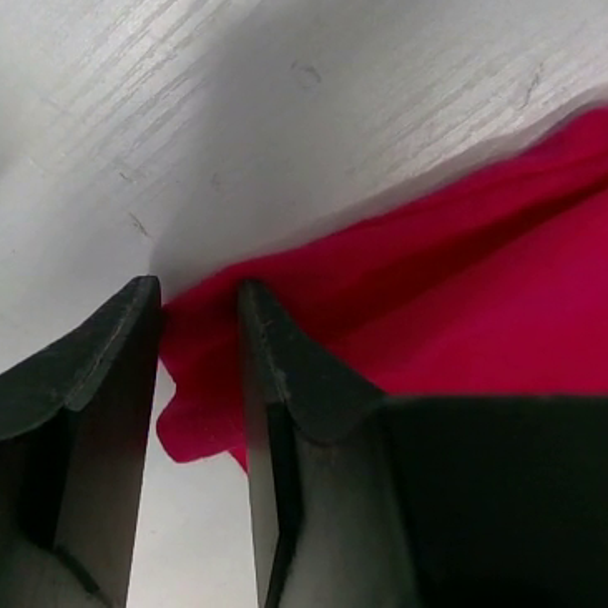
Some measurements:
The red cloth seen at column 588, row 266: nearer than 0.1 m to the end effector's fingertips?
yep
